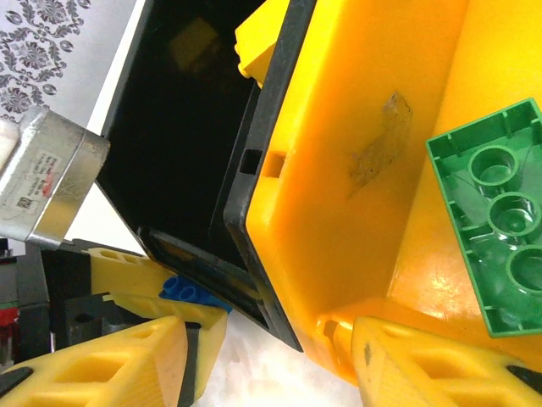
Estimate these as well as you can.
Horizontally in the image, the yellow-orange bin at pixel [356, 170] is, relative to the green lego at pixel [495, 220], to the left.
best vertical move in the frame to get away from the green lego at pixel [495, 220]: down
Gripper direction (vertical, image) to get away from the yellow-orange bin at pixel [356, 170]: down.
